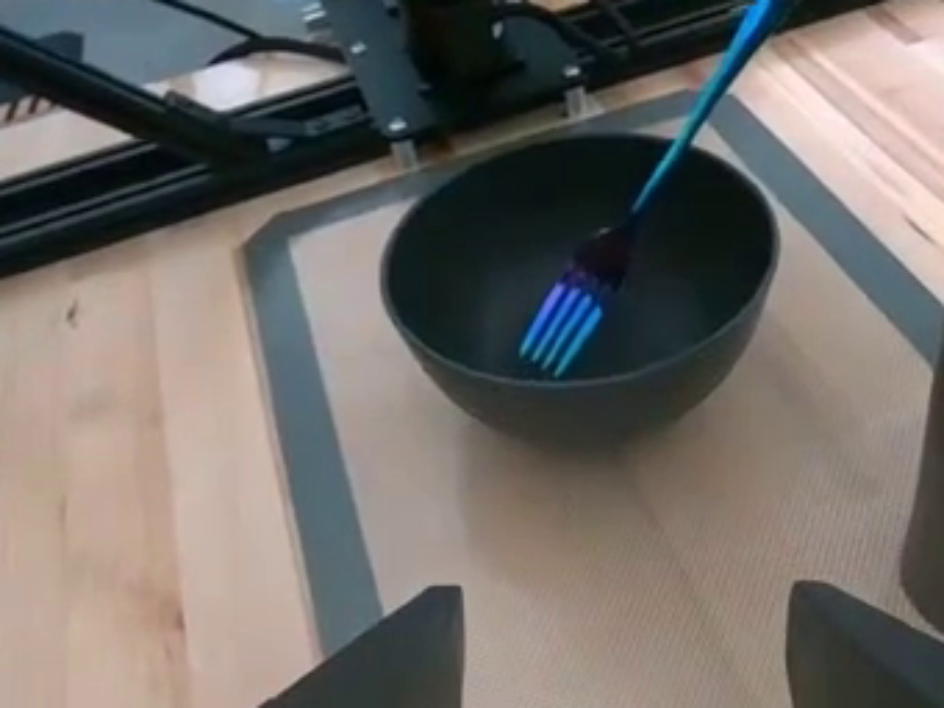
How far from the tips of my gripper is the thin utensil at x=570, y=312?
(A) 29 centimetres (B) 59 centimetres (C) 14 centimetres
A
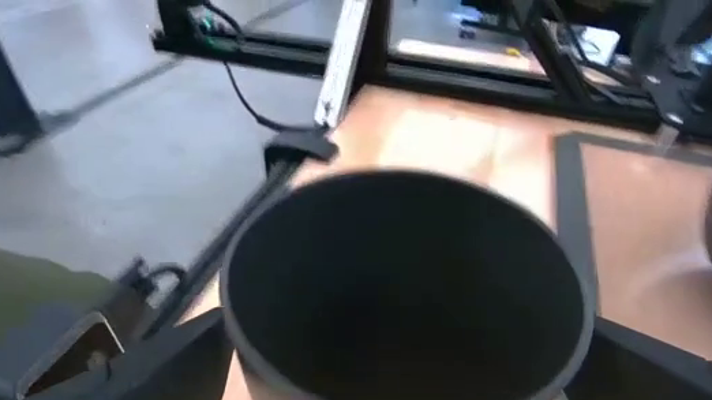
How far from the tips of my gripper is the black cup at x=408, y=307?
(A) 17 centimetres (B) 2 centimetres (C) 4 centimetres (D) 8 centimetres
C
